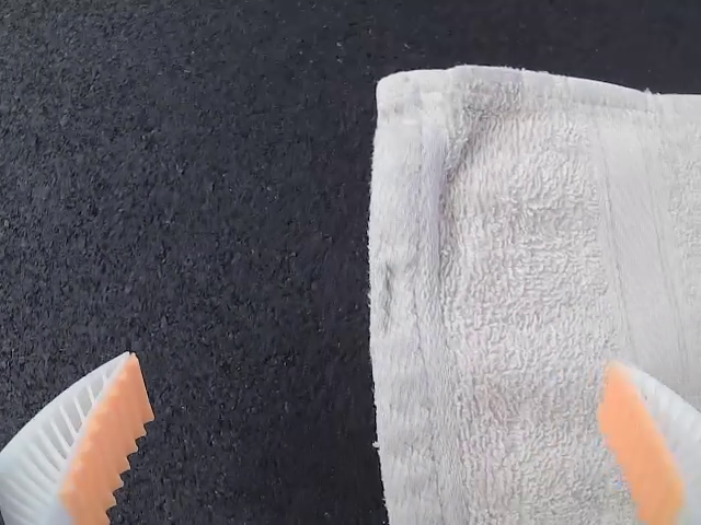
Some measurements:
What's the camera depth reading for the spot at (444,57), in inches?
6.6 inches from the camera.
Is the spot at (351,161) less than 4.9 inches away from where the picture was taken? Yes or no?
no
What's the depth to the spot at (335,247), in inches?
The camera is 6.0 inches from the spot at (335,247).
How far does the spot at (315,156) lie from the point of view of this shot, in inches?
Depth: 6.2 inches.
distance camera the spot at (644,299)
Measure in inches.
Looks like 6.0 inches.
distance camera the spot at (42,322)
Measure in inches.
About 5.6 inches.
Between the spot at (444,57) and the spot at (42,322), what's the distance, in inches?
Around 5.5 inches, point to point.
